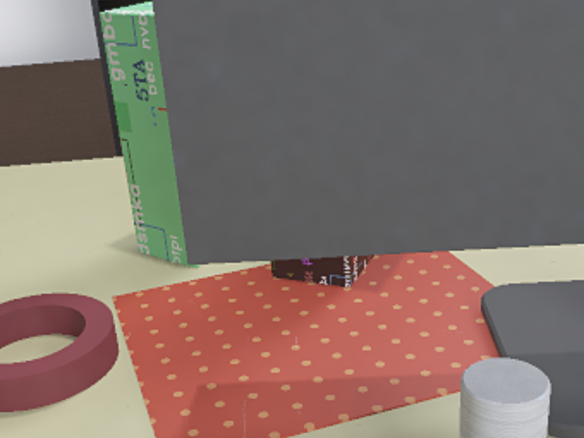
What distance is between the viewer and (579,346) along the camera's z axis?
495mm

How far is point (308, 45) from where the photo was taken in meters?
0.430

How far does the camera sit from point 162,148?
636 mm

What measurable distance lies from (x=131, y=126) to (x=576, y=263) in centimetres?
36.4

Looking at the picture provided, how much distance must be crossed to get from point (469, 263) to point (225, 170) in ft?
0.853

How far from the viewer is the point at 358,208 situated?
1.521ft

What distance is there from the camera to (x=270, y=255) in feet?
1.561

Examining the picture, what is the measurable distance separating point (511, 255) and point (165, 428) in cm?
32.3

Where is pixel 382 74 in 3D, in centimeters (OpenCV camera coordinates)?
(4.8, -7.6, 43.5)

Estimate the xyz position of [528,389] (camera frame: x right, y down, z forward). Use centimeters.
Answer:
(9.9, 7.1, 33.6)

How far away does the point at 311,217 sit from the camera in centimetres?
46.6

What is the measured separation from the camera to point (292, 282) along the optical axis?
62.3 cm

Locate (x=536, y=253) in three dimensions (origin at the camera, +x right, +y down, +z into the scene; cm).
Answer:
(19.5, 2.7, 64.6)

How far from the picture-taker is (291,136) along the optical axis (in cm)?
44.8

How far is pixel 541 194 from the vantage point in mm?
458
